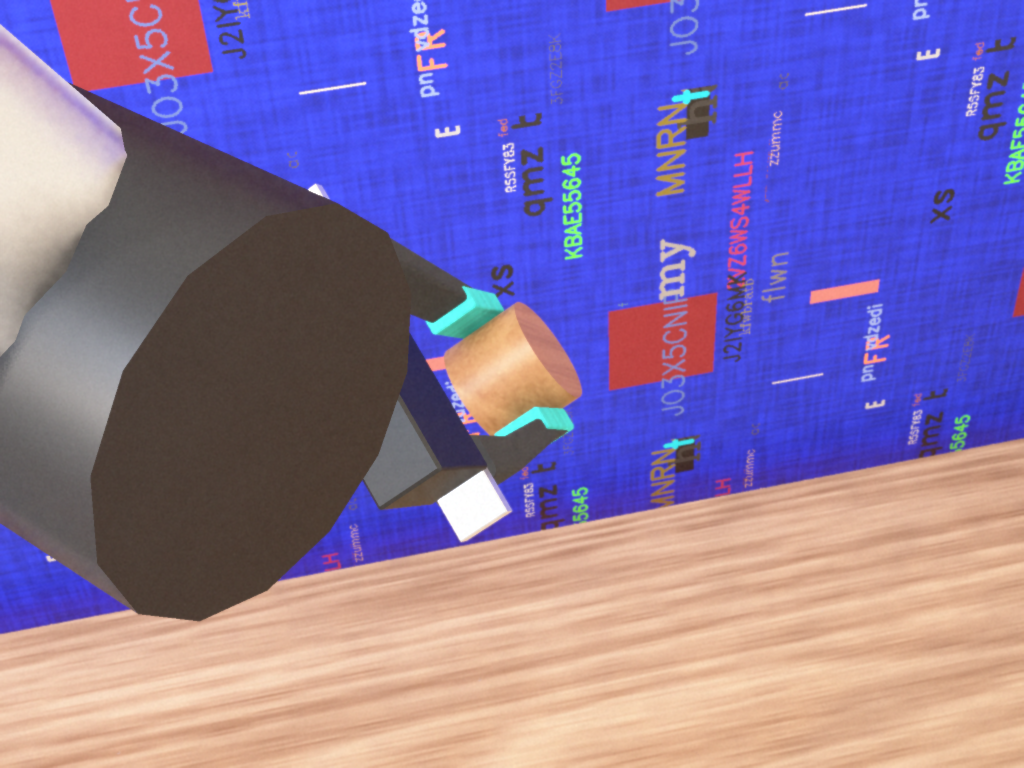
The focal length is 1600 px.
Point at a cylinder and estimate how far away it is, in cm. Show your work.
Location: (511, 369)
Edge pixels: (480, 327), (533, 406)
Size in the image = √((533 - 480)² + (406 - 327)²) = 95 px
Physical size ≈ 3.9 cm
Distance = focal length × physical size / size in the image = 1600 × 3.9 / 95 = 65.7 cm
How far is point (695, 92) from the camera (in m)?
0.837
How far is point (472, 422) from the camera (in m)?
0.966
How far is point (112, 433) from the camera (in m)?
0.316
